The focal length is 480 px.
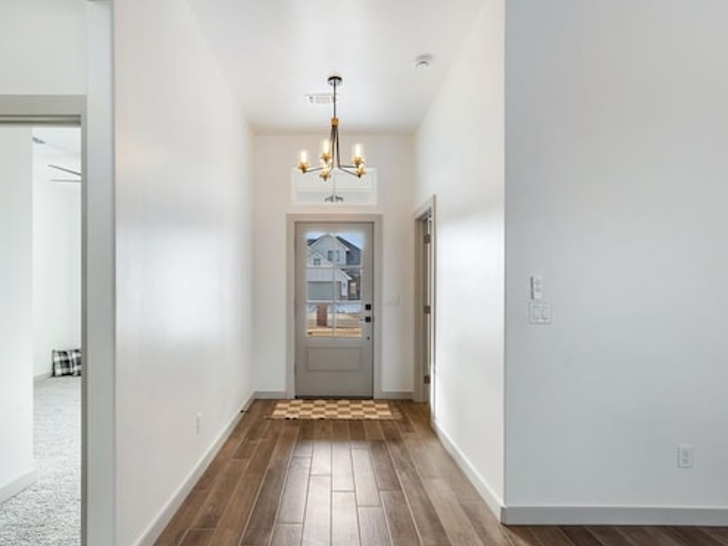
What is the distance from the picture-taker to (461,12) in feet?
10.1

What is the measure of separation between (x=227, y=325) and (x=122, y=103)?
2.34m

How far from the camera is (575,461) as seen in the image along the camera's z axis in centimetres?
259

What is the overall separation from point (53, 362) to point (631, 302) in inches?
284

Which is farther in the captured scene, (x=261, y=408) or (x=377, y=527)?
(x=261, y=408)

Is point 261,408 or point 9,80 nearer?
point 9,80

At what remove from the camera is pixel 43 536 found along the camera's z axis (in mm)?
2268

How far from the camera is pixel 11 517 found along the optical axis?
2.45m

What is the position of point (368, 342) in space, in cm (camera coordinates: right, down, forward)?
(4, 79, 545)

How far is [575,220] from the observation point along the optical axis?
2.64 m

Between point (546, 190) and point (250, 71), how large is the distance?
247cm

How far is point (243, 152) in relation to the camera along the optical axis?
4755 millimetres

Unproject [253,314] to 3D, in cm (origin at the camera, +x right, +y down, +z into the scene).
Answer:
(-124, 46, 531)

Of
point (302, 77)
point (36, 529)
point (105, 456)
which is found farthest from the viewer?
point (302, 77)

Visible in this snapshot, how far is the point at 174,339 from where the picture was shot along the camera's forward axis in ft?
8.61

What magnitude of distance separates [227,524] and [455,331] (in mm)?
2024

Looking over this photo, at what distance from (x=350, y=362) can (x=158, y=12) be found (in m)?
3.91

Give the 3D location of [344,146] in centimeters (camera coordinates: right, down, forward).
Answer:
(-22, -140, 543)

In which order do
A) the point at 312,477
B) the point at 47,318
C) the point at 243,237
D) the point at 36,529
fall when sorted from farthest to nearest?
the point at 47,318
the point at 243,237
the point at 312,477
the point at 36,529

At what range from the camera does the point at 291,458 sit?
11.3 ft

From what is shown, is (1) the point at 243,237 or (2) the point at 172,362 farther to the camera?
(1) the point at 243,237

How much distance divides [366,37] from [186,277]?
200 cm

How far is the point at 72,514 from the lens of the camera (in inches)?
98.4
